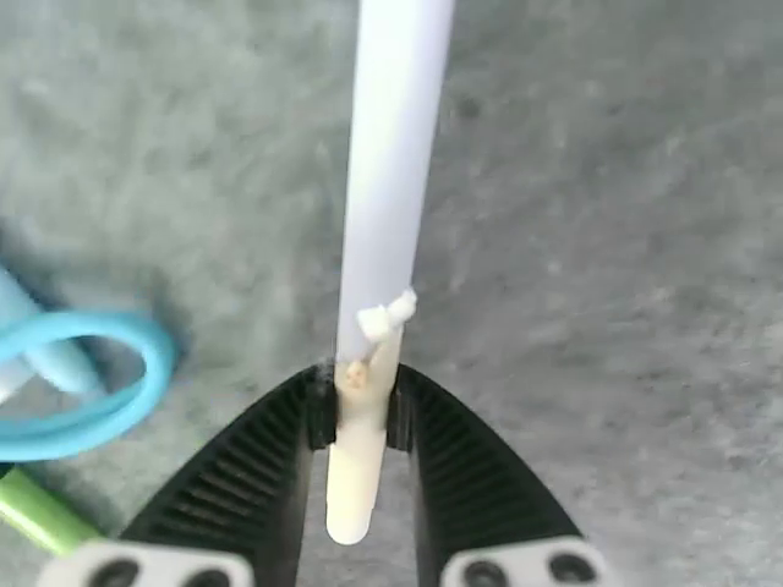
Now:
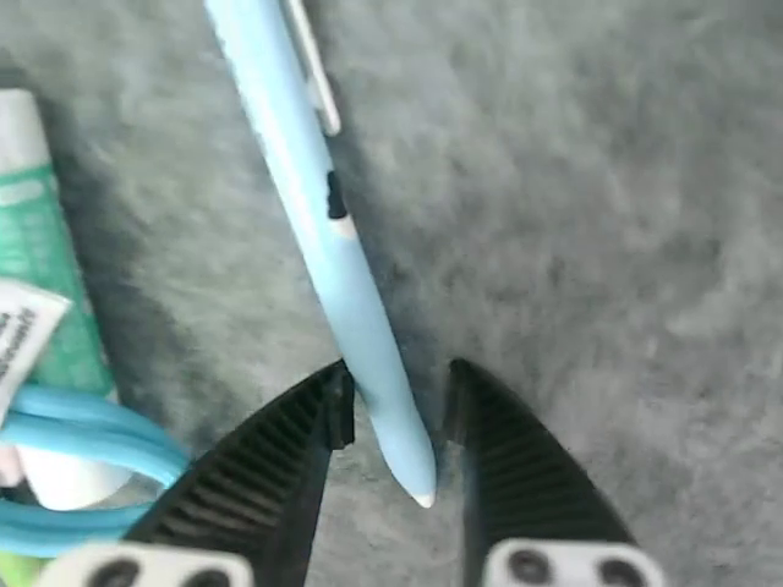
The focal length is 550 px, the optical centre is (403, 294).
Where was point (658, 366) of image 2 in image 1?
hidden
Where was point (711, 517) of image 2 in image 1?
[512, 297]
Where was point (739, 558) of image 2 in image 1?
[570, 329]
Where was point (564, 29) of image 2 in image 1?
out of view
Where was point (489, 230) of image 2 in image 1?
[156, 110]
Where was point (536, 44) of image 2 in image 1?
out of view
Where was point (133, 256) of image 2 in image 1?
out of view
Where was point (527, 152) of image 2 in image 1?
[142, 32]
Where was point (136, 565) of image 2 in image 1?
on the gripper
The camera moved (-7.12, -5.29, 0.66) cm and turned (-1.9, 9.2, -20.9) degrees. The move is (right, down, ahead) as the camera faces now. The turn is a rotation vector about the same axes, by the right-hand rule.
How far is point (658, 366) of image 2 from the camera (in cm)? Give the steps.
Same point in image 1: hidden, so can't triangulate
Depth by eye ≈ 11.7 cm
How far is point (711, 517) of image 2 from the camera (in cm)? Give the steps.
Same point in image 1: (512, 297)
Lens distortion: small
With the camera's turn undone = (512, 297) rotated by (1.9, -9.2, 20.9) degrees = (419, 301)
Disparity in x = 419 - 711 = -292 px
Pixels from centre = 419 - 403 = 16 px
Depth = (focal length * move right - pixels from centre * move ahead) / disparity = (550 * (-7.12) - 16 * 0.66) / (-292) = (-3916 - 10.56) / (-292) = -3926.56 / (-292) = 13.4 cm
